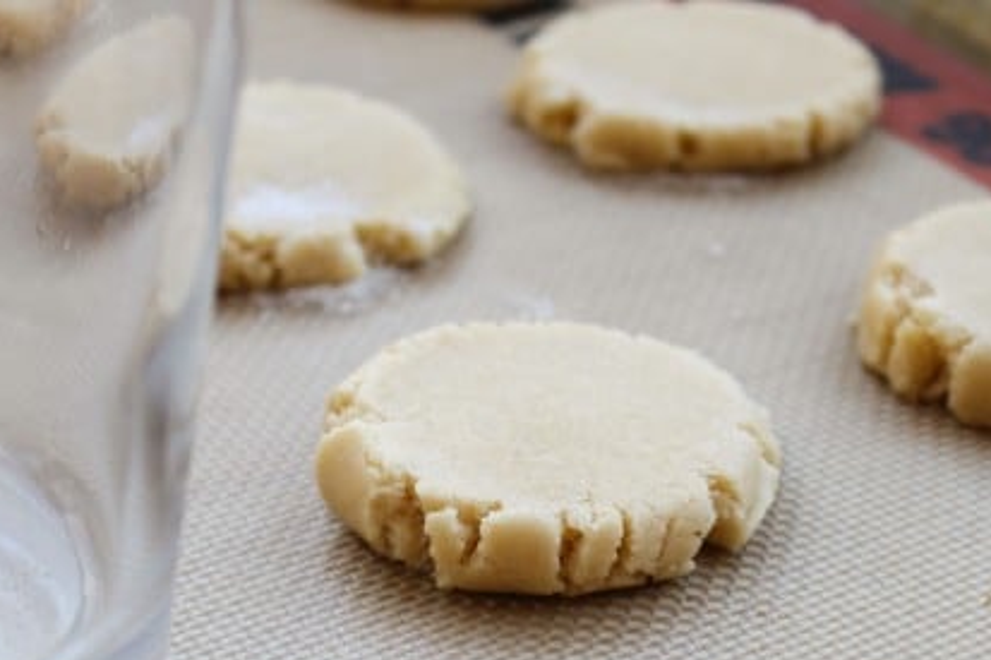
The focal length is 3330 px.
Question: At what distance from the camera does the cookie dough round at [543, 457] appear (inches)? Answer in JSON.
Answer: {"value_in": 18.1}

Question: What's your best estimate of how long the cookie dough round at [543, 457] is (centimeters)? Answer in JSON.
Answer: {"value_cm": 6.4}

